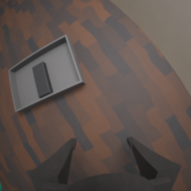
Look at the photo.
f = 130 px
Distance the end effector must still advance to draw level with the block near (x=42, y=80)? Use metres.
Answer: 0.071 m.
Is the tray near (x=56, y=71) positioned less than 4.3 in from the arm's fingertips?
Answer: No.
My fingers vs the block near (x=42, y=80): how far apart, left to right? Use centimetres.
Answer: Should be 10.0 cm left.
